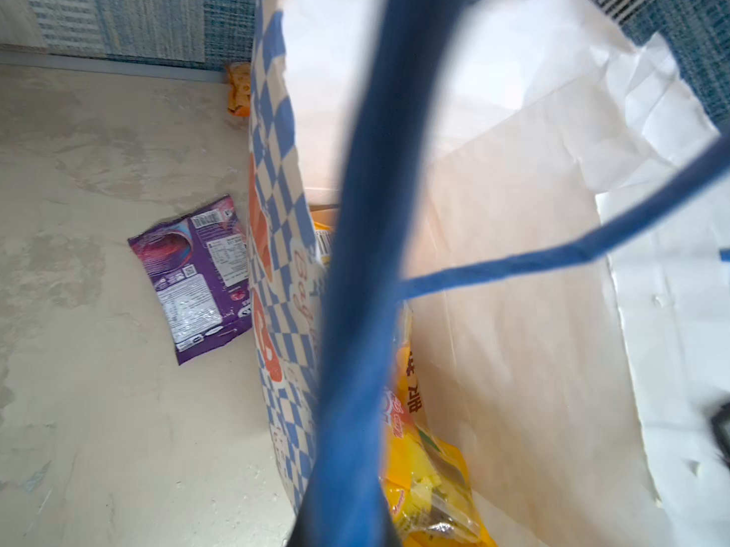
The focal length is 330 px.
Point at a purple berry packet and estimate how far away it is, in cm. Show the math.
Position in the image: (190, 250)
Opposite edges: (179, 218), (230, 341)
Apparent size = √((230 − 179)² + (341 − 218)²) = 133 px
Real size ≈ 15.8 cm
Depth = focal length × real size / apparent size = 330 × 15.8 / 133 = 39.2 cm
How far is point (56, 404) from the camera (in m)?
0.352
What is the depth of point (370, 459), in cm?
7.9
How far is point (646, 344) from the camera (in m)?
0.175
